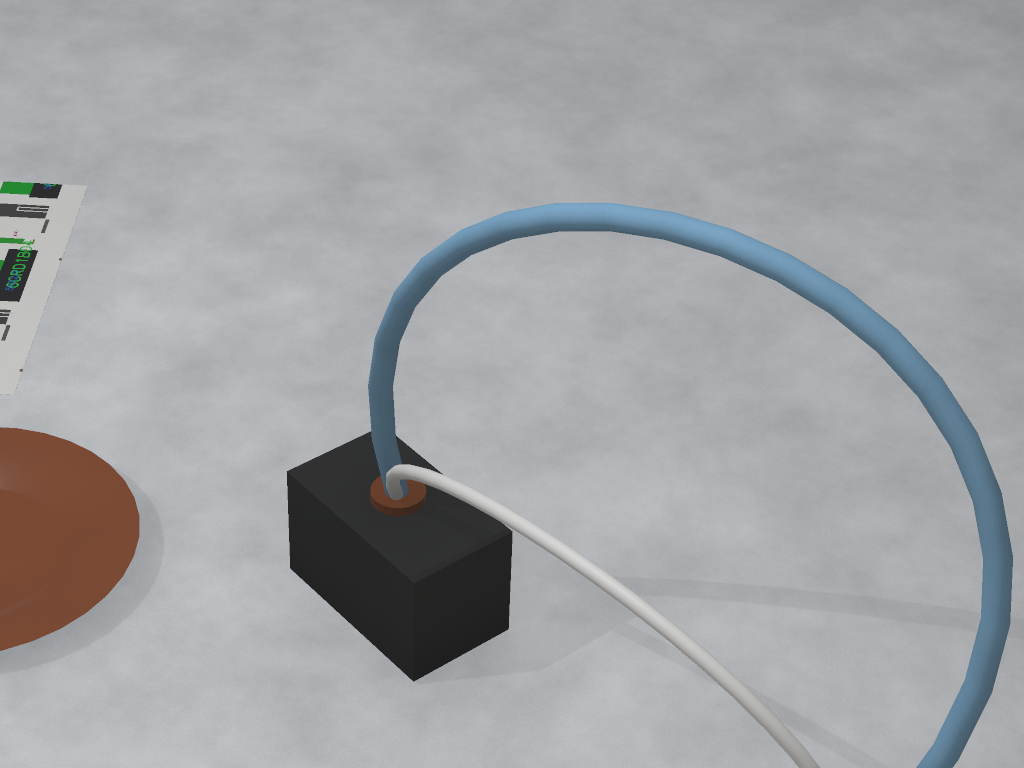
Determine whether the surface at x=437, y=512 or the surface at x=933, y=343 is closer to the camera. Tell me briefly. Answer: the surface at x=437, y=512
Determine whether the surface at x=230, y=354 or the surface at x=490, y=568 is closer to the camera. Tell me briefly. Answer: the surface at x=490, y=568
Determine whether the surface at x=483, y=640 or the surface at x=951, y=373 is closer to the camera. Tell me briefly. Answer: the surface at x=483, y=640
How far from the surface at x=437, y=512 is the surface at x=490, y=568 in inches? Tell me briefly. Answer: Approximately 1.4 in.
